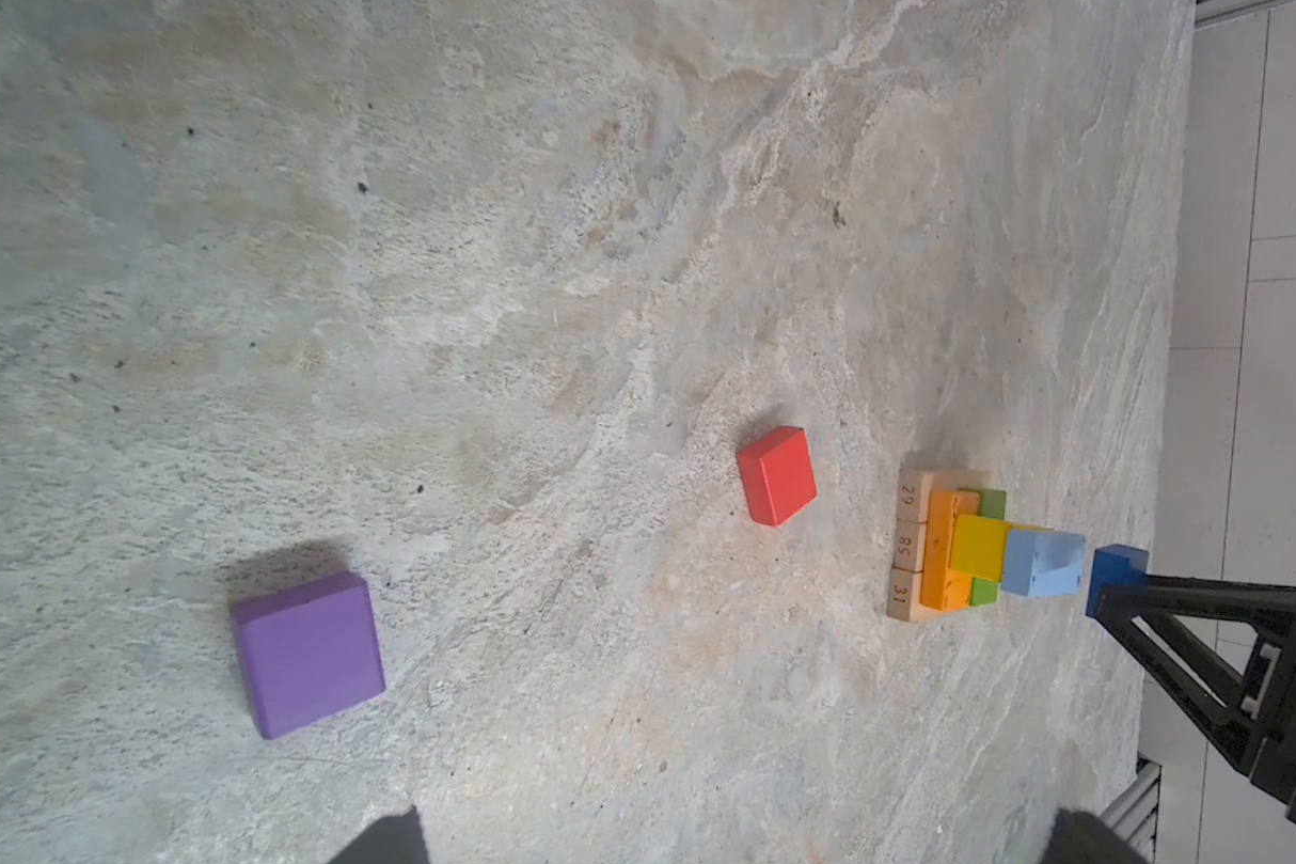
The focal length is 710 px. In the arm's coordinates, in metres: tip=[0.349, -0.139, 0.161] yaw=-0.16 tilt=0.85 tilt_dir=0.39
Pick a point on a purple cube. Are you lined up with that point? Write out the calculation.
Purple cube: pixel (309, 656)
Where the gripper would land, going straight down: (371, 624)
Error right in the image ≈ -0.014 m
Error up in the image ≈ -0.004 m
Image right, in the arm's axes = (cos(yaw), sin(yaw)) = (cos(-0.16), sin(-0.16)) = (0.987, -0.159)
Image up, in the arm's axes = (-sin(yaw), cos(yaw)) = (0.159, 0.987)
Move = error right × image right + error up × image up = -0.014 × (0.987, -0.159) + (-0.004) × (0.159, 0.987) = (-0.014, -0.002) m
Goal = tip + move = (0.349, -0.139) + (-0.014, -0.002) = (0.335, -0.141) m
Distance to move = √((-0.014)² + (-0.002)²) = 0.014 m
Lined up (within 0.02 m)? 0.014 < 0.02, so yes
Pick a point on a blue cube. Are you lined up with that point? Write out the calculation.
Blue cube: pixel (1117, 570)
Where the gripper would land, going straight down: (371, 624)
Error right in the image ≈ 0.287 m
Error up in the image ≈ -0.020 m (measured parallel to the ground, though from here the point appears above the landing spot)
Image right, in the arm's axes = (cos(yaw), sin(yaw)) = (cos(-0.16), sin(-0.16)) = (0.987, -0.159)
Image up, in the arm's axes = (-sin(yaw), cos(yaw)) = (0.159, 0.987)
Move = error right × image right + error up × image up = 0.287 × (0.987, -0.159) + (-0.020) × (0.159, 0.987) = (0.280, -0.065) m
Goal = tip + move = (0.349, -0.139) + (0.280, -0.065) = (0.629, -0.204) m
Distance to move = √(0.280² + (-0.065)²) = 0.287 m
Lined up (within 0.02 m)? 0.287 ≥ 0.02, so no
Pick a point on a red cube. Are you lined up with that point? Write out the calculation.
Red cube: pixel (778, 476)
Where the gripper would land, going straight down: (371, 624)
Error right in the image ≈ 0.159 m
Error up in the image ≈ 0.024 m
Image right, in the arm's axes = (cos(yaw), sin(yaw)) = (cos(-0.16), sin(-0.16)) = (0.987, -0.159)
Image up, in the arm's axes = (-sin(yaw), cos(yaw)) = (0.159, 0.987)
Move = error right × image right + error up × image up = 0.159 × (0.987, -0.159) + 0.024 × (0.159, 0.987) = (0.161, -0.002) m
Goal = tip + move = (0.349, -0.139) + (0.161, -0.002) = (0.510, -0.141) m
Distance to move = √(0.161² + (-0.002)²) = 0.161 m
Lined up (within 0.02 m)? 0.161 ≥ 0.02, so no
